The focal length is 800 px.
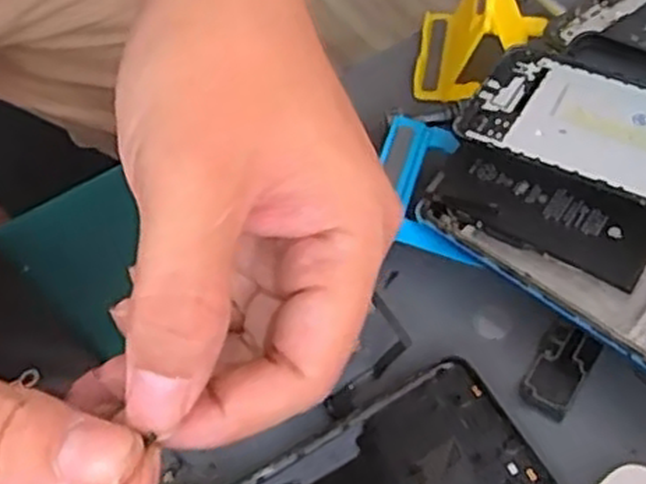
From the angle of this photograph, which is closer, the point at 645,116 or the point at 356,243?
the point at 356,243

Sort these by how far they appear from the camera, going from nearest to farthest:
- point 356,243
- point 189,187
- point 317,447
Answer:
point 189,187
point 356,243
point 317,447

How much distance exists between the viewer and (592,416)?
0.32m

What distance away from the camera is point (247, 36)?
0.714 feet

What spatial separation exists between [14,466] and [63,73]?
0.42 m

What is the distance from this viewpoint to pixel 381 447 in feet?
1.04

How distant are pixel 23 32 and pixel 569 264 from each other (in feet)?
1.18

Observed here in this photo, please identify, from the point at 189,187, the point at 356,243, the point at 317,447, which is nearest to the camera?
the point at 189,187

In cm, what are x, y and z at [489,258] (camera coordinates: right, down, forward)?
(7.2, 0.7, 33.8)

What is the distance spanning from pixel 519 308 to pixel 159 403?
191mm

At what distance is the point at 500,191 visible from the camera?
0.35m

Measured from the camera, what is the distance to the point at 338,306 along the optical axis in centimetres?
22.1

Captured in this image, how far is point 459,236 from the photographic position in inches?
13.76

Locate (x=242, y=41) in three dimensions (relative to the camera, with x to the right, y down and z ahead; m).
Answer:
(-0.021, -0.054, 0.216)

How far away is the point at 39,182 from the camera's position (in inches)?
26.39

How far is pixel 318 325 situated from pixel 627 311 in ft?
0.51

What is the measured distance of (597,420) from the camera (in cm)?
31.5

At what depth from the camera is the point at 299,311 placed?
223mm

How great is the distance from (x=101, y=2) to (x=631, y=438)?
396 mm

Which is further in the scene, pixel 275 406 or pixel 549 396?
pixel 549 396

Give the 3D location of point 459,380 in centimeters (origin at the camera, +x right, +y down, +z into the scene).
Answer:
(5.7, 5.6, 32.9)
